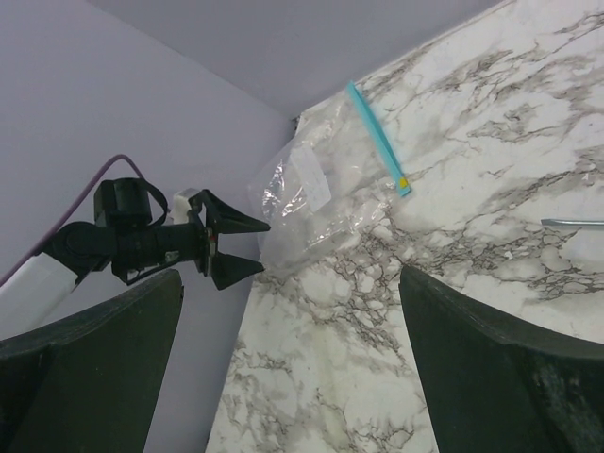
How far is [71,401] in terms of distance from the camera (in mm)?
78

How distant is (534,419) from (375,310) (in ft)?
1.232

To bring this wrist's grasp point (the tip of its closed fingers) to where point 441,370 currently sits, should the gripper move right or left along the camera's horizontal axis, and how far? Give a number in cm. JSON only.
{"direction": "right", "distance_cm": 4.5}

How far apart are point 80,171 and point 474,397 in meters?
0.661

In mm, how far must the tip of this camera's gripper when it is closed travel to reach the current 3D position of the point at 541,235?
264

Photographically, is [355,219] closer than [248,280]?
Yes

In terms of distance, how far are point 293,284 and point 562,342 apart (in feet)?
1.699

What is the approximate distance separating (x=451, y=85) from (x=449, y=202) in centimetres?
16.2

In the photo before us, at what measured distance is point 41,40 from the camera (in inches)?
22.56

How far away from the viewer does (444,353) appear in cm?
10.2

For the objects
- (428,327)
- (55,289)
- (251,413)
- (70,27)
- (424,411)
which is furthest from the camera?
(70,27)

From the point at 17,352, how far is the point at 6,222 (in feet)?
1.980

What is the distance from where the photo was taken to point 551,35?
36.9 centimetres

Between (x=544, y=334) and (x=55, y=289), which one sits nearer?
(x=544, y=334)

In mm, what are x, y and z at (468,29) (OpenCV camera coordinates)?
(209, -253, 466)

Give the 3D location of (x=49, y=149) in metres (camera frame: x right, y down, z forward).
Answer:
(-0.398, -0.123, 0.571)

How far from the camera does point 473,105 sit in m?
0.418

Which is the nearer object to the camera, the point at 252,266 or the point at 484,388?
the point at 484,388

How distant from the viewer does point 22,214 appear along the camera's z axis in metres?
0.548

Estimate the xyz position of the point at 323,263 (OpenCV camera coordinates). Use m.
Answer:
(0.027, 0.051, 0.542)

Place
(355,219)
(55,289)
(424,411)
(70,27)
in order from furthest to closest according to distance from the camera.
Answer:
1. (70,27)
2. (355,219)
3. (55,289)
4. (424,411)

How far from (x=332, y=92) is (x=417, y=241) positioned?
0.402 m

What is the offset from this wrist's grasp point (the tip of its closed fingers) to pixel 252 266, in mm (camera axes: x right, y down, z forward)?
(-76, 40, 435)

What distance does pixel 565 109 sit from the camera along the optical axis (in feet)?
1.089

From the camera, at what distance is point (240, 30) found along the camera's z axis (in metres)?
0.600

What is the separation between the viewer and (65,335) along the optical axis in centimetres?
8.3

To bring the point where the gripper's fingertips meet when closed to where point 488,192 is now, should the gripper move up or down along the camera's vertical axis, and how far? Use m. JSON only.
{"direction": "up", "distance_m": 0.056}
